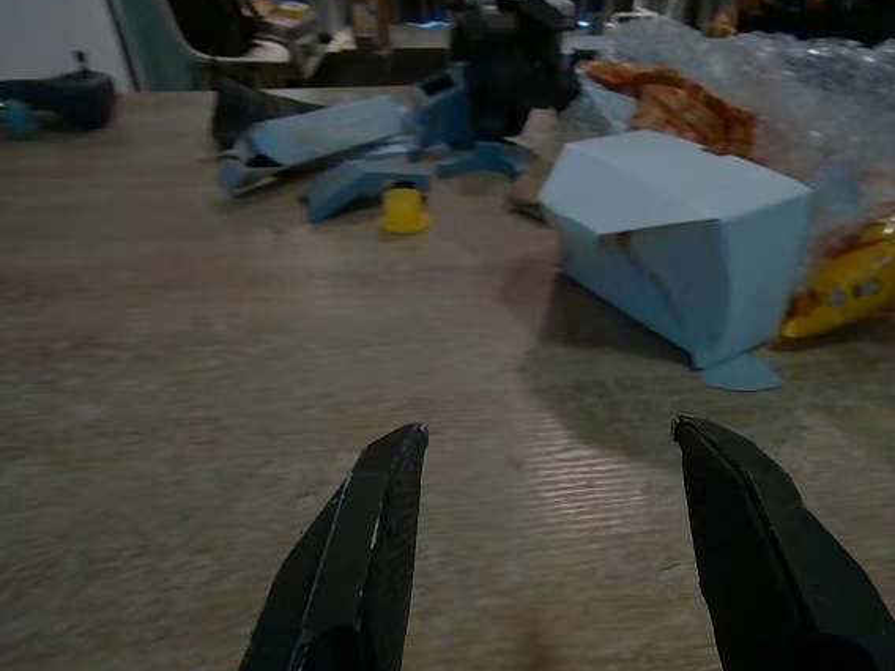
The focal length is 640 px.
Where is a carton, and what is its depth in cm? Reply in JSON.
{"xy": [678, 240], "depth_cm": 21.9}
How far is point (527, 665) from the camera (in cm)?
14.4
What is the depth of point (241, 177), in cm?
38.7
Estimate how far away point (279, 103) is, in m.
0.518
